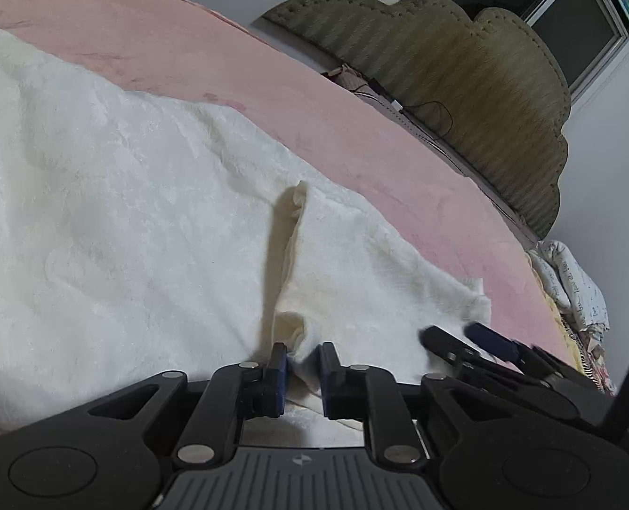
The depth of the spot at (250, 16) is 45 inches.
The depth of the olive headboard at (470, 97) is 54 inches.
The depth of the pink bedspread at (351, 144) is 17 inches.
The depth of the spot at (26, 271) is 4 inches.
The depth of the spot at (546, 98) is 55 inches.
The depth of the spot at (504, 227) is 32 inches.
